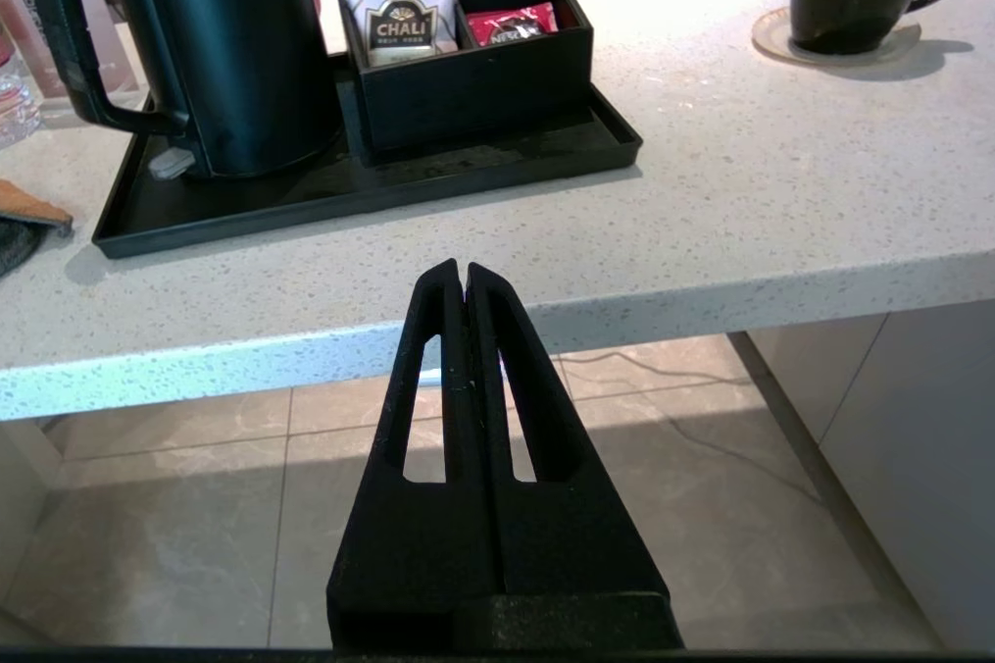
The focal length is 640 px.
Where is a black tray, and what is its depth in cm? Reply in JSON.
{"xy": [165, 215], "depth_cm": 45.0}
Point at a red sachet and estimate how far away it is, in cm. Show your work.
Location: (530, 24)
Edge pixels: (472, 30), (554, 18)
Size in pixels = √((554 - 472)² + (30 - 18)²) = 83 px
True size ≈ 6.4 cm
Depth = focal length × true size / size in pixels = 640 × 6.4 / 83 = 49.3 cm
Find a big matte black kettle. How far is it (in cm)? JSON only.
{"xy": [217, 9], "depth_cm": 39.9}
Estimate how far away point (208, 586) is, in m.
1.17
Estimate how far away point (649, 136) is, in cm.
45.6
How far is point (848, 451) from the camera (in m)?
1.05
